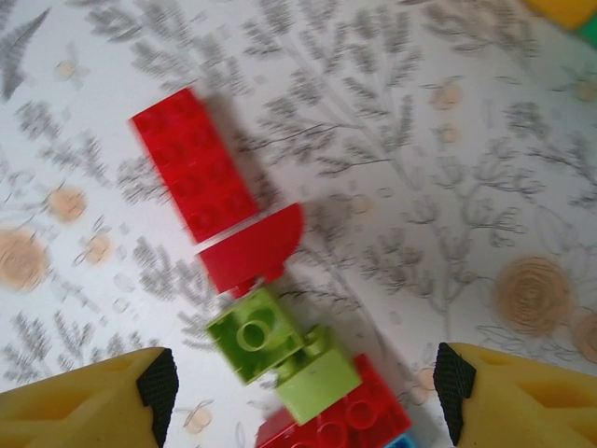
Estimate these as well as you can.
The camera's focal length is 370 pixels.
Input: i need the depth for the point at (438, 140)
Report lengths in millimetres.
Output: 177 millimeters.
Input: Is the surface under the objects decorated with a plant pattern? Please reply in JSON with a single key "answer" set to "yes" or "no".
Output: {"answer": "yes"}
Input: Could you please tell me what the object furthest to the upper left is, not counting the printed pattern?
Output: A red toy building brick
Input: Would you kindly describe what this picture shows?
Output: Red and lime green toy building bricks lie on a white surface printed with grey plants and tan flowers, with two yellow and black gripper fingers at the bottom corners.
